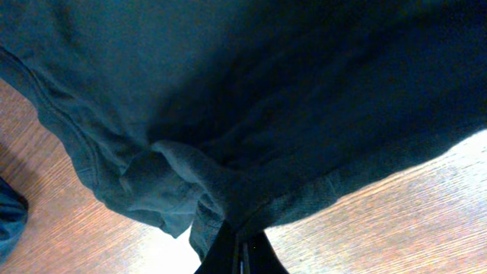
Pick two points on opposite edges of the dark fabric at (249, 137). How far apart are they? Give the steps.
Actual span ≈ 29.2 cm
Endpoints: (58, 137), (466, 137)
Apparent span = 466 − 58 = 408 px
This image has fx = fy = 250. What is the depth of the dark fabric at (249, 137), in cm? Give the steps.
Distance from the camera = focal length × actual span / apparent span = 250 × 29.2 / 408 = 17.9 cm
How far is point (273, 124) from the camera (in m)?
0.17
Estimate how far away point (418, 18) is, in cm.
13.6
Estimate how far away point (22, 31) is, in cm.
18.1
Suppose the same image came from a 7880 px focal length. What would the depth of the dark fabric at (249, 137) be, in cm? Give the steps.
Distance from the camera = focal length × actual span / apparent span = 7880 × 29.2 / 408 = 564.0 cm
